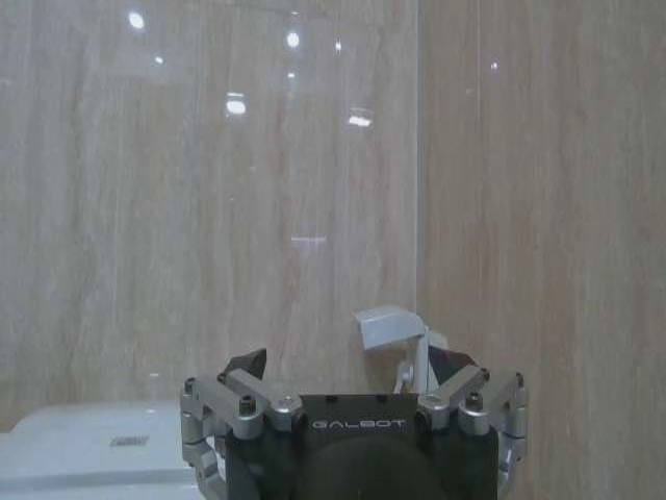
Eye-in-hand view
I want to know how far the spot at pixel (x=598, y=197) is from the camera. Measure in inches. 11.8 inches.
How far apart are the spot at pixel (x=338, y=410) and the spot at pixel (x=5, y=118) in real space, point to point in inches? 30.9 inches.
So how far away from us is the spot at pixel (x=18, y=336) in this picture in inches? 22.0 inches.
